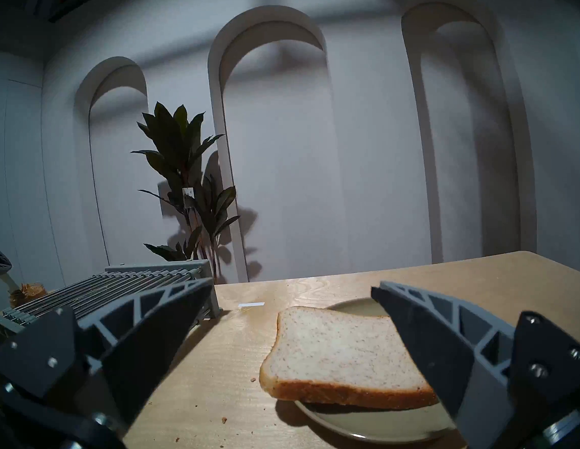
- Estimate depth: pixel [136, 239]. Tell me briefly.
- 200 centimetres, roughly.
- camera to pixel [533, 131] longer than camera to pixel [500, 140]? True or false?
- false
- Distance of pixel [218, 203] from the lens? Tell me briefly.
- Close to 160 centimetres.
